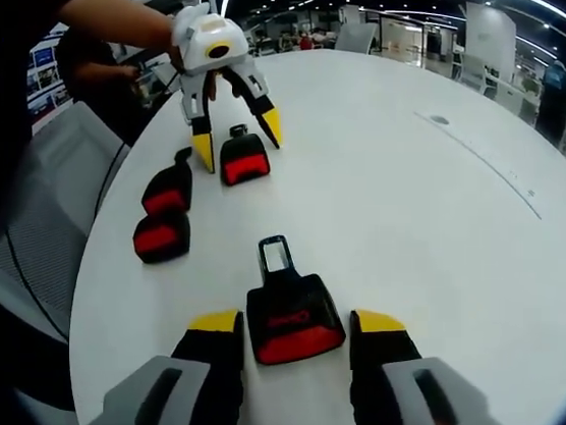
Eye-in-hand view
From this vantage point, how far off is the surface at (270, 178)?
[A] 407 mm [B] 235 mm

[B]

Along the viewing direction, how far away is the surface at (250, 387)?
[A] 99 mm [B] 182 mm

[A]

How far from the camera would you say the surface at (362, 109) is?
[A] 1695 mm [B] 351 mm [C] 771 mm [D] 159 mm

[B]

